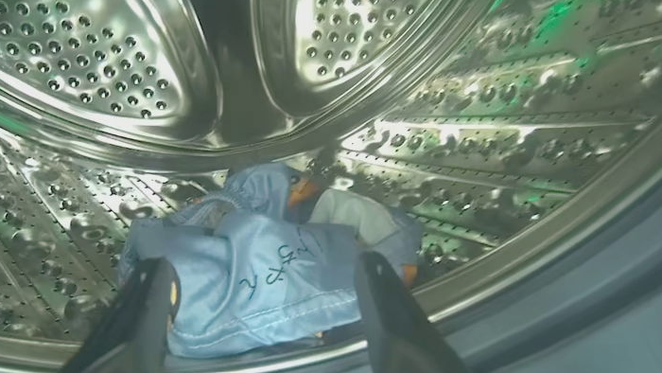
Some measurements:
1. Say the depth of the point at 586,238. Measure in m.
0.181
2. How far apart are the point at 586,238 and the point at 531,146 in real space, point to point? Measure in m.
0.159
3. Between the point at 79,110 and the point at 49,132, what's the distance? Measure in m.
0.032
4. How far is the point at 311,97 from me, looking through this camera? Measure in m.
0.427
